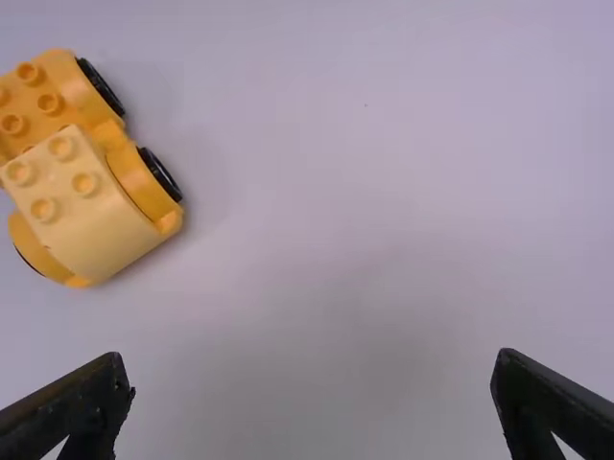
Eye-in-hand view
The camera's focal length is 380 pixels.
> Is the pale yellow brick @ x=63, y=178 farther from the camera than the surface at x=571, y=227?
No.
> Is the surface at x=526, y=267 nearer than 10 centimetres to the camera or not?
No.
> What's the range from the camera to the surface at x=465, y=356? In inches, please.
Close to 6.6 inches.
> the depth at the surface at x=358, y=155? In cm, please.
About 17.9 centimetres.
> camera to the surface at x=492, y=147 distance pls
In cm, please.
Looks like 18.2 centimetres.
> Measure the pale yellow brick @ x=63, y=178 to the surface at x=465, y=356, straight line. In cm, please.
Just about 17.8 centimetres.
